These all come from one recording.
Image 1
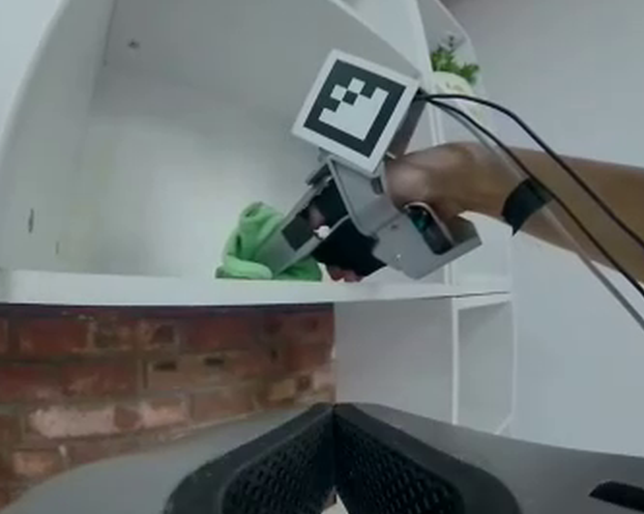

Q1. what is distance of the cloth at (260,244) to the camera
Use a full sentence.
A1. The camera sees the cloth at (260,244) at a depth of 23.9 cm.

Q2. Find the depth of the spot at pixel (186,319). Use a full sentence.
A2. The camera sees the spot at pixel (186,319) at a depth of 43.0 cm.

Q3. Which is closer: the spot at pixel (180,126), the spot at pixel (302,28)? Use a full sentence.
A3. Of the two, the spot at pixel (180,126) and the spot at pixel (302,28), the one nearest the camera is the spot at pixel (302,28).

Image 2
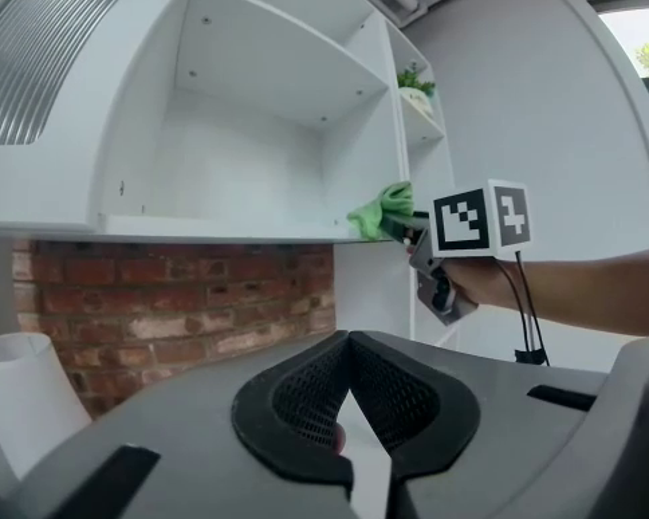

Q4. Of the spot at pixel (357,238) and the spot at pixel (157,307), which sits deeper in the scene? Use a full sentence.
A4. Seen from the camera, of the spot at pixel (357,238) and the spot at pixel (157,307) the further one is the spot at pixel (157,307).

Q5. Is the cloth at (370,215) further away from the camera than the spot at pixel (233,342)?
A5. No.

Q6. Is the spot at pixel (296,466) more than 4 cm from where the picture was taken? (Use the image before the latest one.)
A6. Yes.

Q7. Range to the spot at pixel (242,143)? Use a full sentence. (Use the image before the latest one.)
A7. The camera sees the spot at pixel (242,143) at a depth of 45.2 cm.

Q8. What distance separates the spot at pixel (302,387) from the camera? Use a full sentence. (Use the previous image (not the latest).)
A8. The distance between the camera and the spot at pixel (302,387) comes out to 55.8 cm.

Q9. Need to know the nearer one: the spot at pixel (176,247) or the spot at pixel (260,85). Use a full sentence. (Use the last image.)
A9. Between the spot at pixel (176,247) and the spot at pixel (260,85), the one closer to the camera is the spot at pixel (260,85).

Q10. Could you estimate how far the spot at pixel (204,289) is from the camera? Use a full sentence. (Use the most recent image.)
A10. In camera coordinates, the spot at pixel (204,289) has a depth of 42.7 cm.

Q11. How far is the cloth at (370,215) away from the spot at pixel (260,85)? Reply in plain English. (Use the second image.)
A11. Straight-line distance, the cloth at (370,215) to the spot at pixel (260,85): 35.4 cm.

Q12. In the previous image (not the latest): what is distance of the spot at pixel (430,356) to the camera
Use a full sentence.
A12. The spot at pixel (430,356) is at a depth of 36.8 cm.

